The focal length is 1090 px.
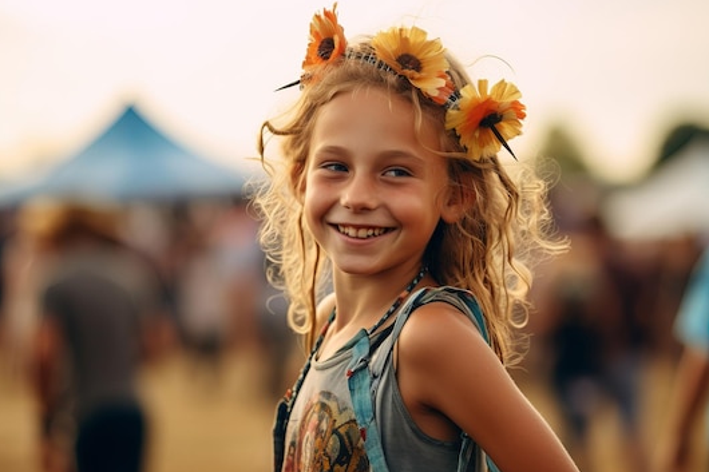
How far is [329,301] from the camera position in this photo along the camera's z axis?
2.38 m

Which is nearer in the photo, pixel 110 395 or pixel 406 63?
pixel 406 63

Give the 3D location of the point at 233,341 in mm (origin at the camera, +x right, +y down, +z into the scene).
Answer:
(-1695, 1480, 15283)

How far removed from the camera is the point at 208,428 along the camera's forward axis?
1177cm

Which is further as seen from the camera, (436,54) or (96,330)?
(96,330)

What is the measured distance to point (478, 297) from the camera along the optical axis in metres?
2.10

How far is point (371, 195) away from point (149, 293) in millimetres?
4529

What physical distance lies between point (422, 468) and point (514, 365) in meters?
0.55

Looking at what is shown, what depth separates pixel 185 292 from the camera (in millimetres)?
15446

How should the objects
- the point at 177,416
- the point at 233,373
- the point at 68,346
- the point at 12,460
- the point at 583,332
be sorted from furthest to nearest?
the point at 233,373
the point at 177,416
the point at 12,460
the point at 583,332
the point at 68,346

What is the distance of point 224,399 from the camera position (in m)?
14.2

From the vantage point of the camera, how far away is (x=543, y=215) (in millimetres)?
2321

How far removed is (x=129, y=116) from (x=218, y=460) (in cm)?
584

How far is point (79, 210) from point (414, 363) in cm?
422

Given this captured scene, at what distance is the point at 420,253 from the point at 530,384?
1413 cm

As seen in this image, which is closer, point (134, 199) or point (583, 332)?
point (583, 332)

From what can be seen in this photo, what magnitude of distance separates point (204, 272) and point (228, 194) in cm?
318

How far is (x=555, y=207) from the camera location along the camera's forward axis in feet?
62.4

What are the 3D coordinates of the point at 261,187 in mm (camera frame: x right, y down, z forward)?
(-221, -115, 2597)

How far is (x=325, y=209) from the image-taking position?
204 cm

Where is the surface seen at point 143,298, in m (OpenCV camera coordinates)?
(-1.15, 0.34, 5.94)

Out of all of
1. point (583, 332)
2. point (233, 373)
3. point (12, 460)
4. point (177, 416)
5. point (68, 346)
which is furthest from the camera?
point (233, 373)

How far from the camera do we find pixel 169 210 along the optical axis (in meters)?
23.2
